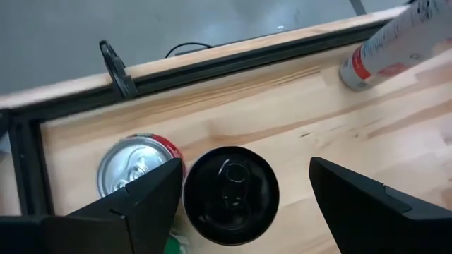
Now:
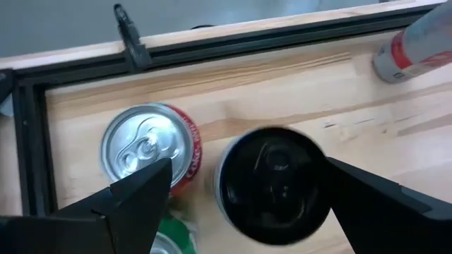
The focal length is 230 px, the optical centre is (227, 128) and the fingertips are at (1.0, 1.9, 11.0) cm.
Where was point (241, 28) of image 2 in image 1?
[216, 52]
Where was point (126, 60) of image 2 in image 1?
[114, 90]
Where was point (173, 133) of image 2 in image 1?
[158, 160]
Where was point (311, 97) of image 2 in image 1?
[286, 110]
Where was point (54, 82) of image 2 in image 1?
[48, 116]
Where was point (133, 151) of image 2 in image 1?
[126, 179]
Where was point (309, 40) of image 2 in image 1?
[279, 59]
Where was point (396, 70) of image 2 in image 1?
[359, 80]
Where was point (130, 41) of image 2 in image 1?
[116, 74]
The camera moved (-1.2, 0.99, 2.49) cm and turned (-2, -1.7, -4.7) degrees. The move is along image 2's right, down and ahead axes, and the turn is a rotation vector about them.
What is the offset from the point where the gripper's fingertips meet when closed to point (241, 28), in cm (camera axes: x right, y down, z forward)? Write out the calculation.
In image 1: (216, 52)
Lens distortion: small
Without the rotation = (216, 52) rotated by (2, 1.7, 4.7) degrees = (229, 43)
Parallax in y = 43 - 28 = 15 px
Pixels from centre = 43 - 128 = -85 px
Depth = (focal length · move down - pixels from centre · move ahead) / parallax = (230 · 0.99 - (-85) · 2.49) / 15 = (227.7 - (-211.65)) / 15 = 439.35 / 15 = 29.3 cm
Right of the camera ≈ 1.9 cm
Down from the camera ≈ -12.9 cm
From the fingertips = (right, down, depth) - fingertips = (1.9, -12.9, 29.3) - (1.0, 1.9, 11.0) = (0.9, -14.8, 18.3) cm
Is that point where the fingertips would close? no
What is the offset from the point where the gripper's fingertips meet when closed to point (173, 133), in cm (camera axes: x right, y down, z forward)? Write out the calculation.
In image 1: (158, 160)
Lens distortion: small
Without the rotation = (158, 160) rotated by (2, 1.7, 4.7) degrees = (164, 146)
Parallax in y = 146 - 133 = 13 px
Pixels from centre = 146 - 128 = 18 px
Depth = (focal length · move down - pixels from centre · move ahead) / parallax = (230 · 0.99 - 18 · 2.49) / 13 = (227.7 - 44.82) / 13 = 182.88 / 13 = 14.1 cm
Right of the camera = (x - centre x) · depth / focal length = (173 - 227) · 14.1 / 230 = -3.3 cm
Down from the camera = (y - centre y) · depth / focal length = (133 - 128) · 14.1 / 230 = 0.3 cm
From the fingertips = (right, down, depth) - fingertips = (-3.3, 0.3, 14.1) - (1.0, 1.9, 11.0) = (-4.3, -1.6, 3.1) cm
Is that point where the fingertips would close? no
